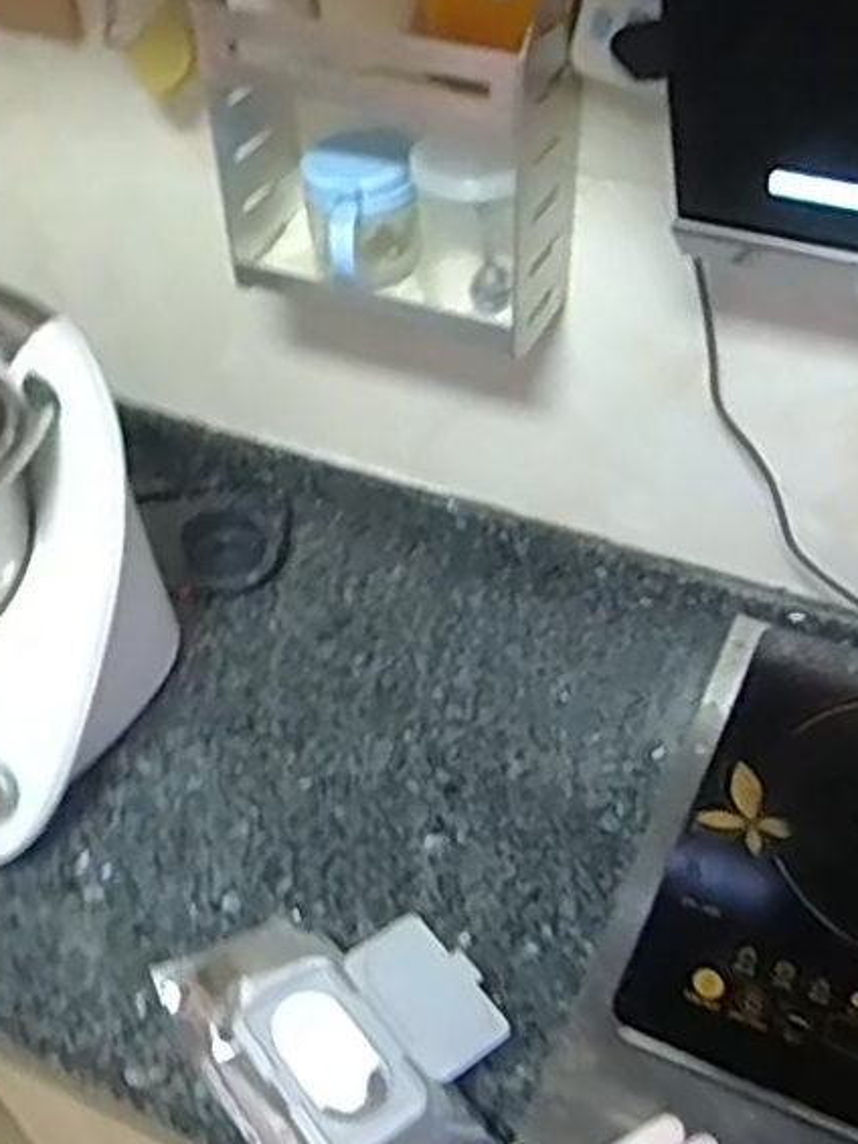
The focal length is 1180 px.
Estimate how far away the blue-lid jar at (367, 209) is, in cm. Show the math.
Opposite edges: (369, 129), (369, 289)
Actual size ≈ 11.5 cm
Apparent size = 289 − 129 = 160 px
Distance from the camera = focal length × actual size / apparent size = 1180 × 11.5 / 160 = 84.8 cm
